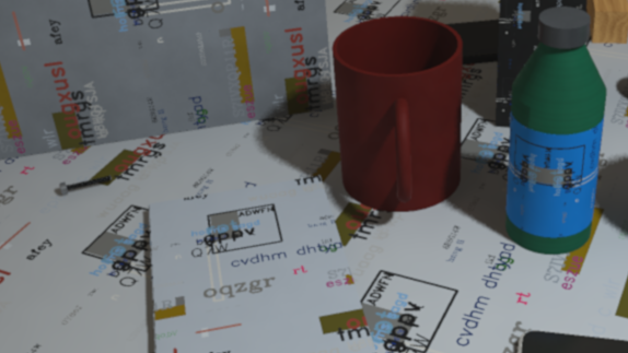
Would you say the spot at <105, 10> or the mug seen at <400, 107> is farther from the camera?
The spot at <105, 10>.
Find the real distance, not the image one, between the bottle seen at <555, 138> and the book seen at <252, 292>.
21.3 cm.
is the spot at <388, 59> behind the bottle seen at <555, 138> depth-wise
Yes.
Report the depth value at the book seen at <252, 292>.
59.5 cm.
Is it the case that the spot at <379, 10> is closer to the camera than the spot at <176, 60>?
No.
